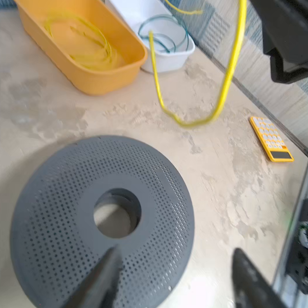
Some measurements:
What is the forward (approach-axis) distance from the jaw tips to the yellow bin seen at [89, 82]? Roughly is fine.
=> About 30 cm.
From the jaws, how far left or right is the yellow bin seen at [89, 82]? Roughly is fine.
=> 15 cm left or so.
